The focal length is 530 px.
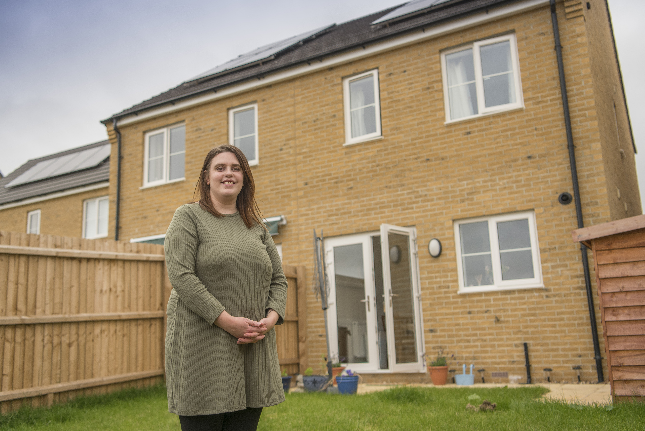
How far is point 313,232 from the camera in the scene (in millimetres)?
9517

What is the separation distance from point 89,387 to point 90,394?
3.5 inches

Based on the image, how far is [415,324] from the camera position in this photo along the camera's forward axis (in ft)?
27.3

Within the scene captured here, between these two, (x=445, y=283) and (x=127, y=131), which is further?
(x=127, y=131)

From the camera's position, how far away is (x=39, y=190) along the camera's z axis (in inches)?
662

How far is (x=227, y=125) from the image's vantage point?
11.0 m

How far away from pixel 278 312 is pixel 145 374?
5445 mm

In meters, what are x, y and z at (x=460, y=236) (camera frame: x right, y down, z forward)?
(2.18, 0.32, 8.34)

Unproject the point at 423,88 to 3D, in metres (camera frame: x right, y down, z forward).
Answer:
(1.71, -2.15, 8.92)

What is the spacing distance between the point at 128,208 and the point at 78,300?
5882 mm

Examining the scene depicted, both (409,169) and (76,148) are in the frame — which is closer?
(409,169)

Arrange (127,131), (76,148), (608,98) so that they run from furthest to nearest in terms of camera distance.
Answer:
(76,148) → (127,131) → (608,98)

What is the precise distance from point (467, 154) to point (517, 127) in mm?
850

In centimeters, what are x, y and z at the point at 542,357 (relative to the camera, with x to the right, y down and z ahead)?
(307, 198, 736)

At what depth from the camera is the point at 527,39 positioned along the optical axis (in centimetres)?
817

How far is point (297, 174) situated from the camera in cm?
991

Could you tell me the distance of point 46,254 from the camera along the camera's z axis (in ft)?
19.7

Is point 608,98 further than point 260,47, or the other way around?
point 260,47

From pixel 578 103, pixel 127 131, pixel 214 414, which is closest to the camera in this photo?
pixel 214 414

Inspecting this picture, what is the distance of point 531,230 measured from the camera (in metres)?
7.77

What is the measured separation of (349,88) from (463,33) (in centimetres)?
222

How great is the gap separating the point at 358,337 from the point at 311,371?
5.03 feet

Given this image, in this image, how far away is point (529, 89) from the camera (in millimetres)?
8046
